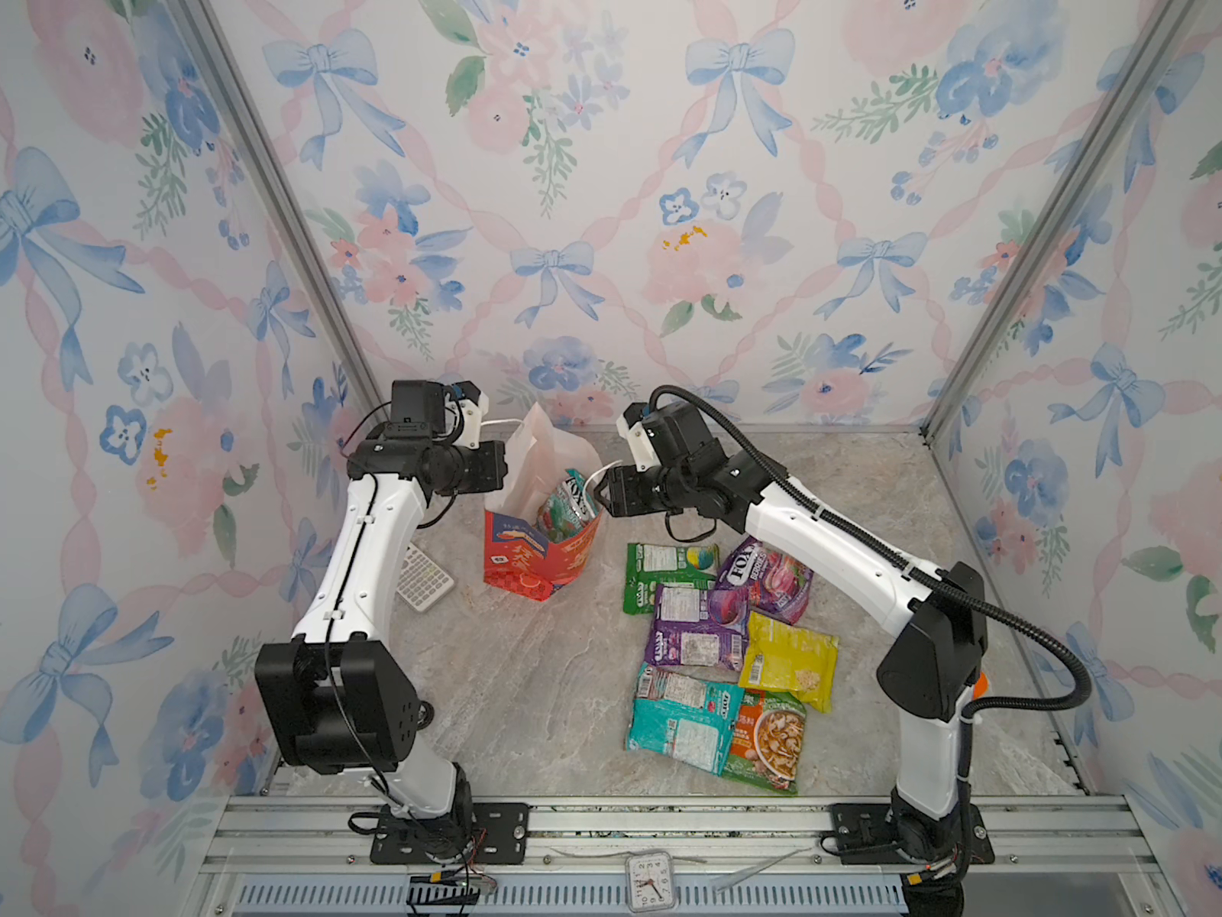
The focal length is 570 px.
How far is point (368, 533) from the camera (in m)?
0.511
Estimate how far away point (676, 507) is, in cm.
70.4
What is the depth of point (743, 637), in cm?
91.3
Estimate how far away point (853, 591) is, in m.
0.539
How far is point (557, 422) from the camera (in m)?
1.251
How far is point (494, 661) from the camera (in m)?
0.908
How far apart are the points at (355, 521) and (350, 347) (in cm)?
68.3
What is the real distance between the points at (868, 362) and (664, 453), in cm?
69.2
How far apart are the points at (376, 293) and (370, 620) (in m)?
0.762
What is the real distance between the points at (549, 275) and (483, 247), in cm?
11.7
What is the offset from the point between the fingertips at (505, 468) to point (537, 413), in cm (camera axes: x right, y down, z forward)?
3.9, -8.8, 5.2
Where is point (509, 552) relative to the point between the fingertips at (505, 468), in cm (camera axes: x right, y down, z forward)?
-0.3, 12.9, 4.0
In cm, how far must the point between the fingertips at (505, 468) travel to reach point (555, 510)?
14.6
